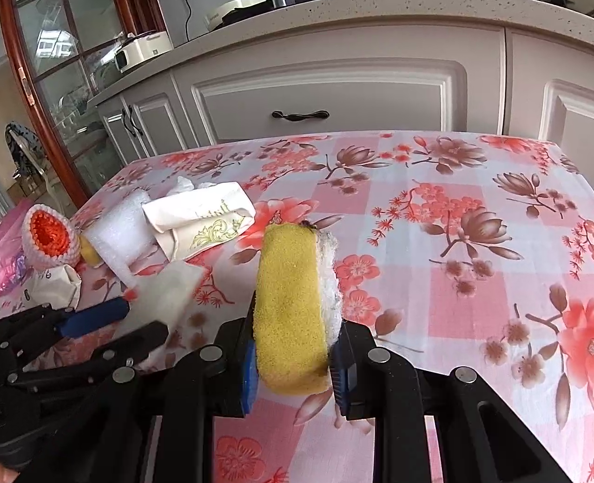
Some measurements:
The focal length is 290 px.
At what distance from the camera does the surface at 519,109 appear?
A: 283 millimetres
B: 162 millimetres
A
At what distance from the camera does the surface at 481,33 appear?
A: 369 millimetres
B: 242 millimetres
B
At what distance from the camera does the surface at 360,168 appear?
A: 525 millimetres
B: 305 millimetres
B
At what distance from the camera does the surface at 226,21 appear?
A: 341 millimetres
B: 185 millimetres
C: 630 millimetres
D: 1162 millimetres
C
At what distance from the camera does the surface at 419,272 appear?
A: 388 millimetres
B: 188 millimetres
B
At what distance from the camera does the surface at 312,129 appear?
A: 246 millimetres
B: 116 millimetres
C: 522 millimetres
C
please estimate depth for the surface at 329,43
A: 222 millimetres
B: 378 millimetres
B
